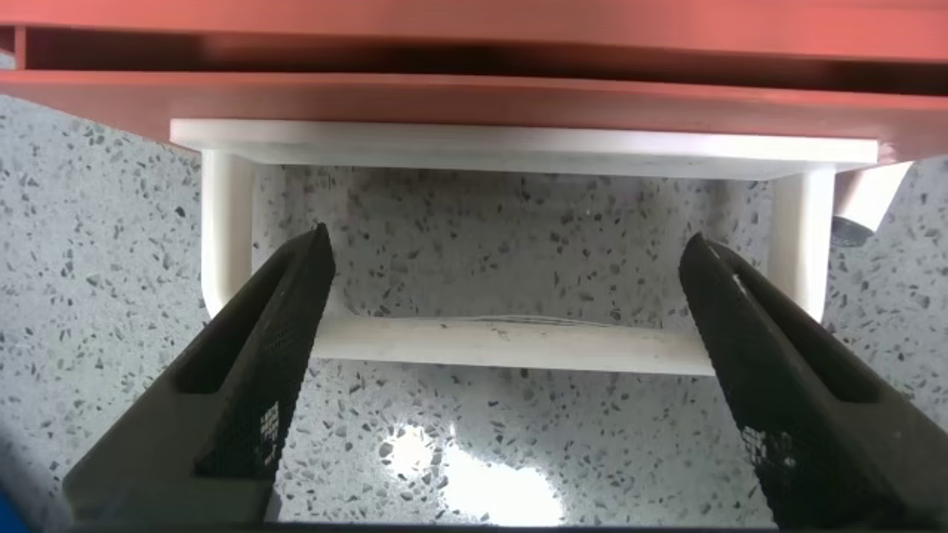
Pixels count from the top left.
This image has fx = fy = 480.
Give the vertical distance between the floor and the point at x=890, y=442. approximately 8.8 centimeters
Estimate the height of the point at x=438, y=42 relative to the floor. approximately 7.9 centimeters
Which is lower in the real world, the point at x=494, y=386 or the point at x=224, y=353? the point at x=494, y=386
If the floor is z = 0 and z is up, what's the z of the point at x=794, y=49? approximately 7.9 centimeters
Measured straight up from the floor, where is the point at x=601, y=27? approximately 8.0 centimeters
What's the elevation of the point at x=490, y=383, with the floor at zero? approximately 0.0 centimeters
